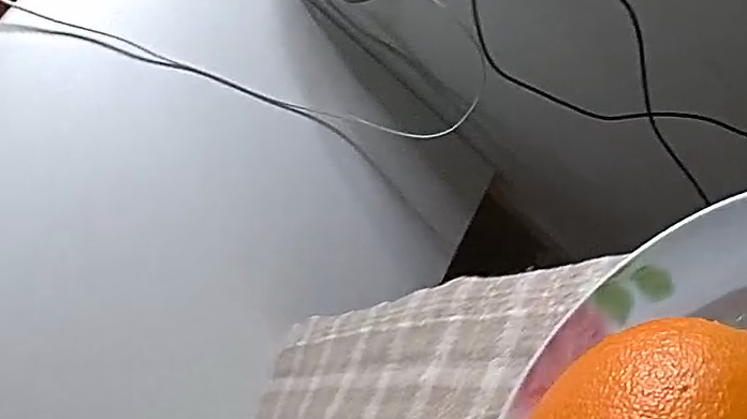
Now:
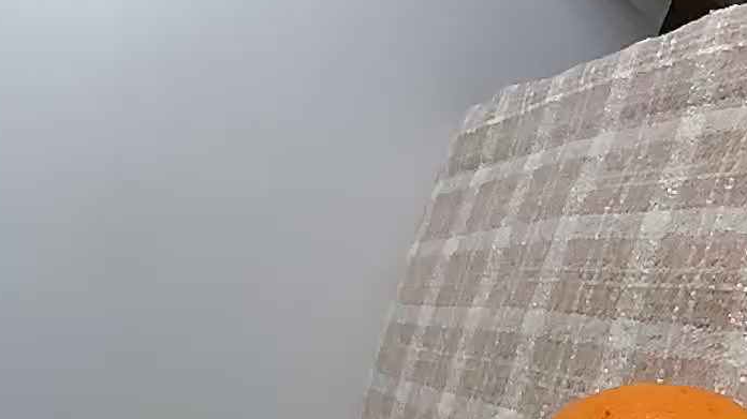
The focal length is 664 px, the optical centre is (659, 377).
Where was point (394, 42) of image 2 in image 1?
[243, 266]
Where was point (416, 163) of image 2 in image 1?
[255, 362]
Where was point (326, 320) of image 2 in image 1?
out of view
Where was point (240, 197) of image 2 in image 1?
[131, 377]
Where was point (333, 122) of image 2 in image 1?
[197, 327]
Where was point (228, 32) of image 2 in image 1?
[127, 249]
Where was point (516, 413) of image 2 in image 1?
out of view
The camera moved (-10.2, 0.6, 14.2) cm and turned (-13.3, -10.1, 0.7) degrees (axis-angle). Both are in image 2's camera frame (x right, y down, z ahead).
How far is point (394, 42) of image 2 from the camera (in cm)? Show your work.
Same point in image 1: (243, 266)
Lens distortion: too large to triangulate
Depth ≈ 35.5 cm
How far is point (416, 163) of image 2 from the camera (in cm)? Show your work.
Same point in image 1: (255, 362)
Lens distortion: too large to triangulate
Depth ≈ 38.0 cm
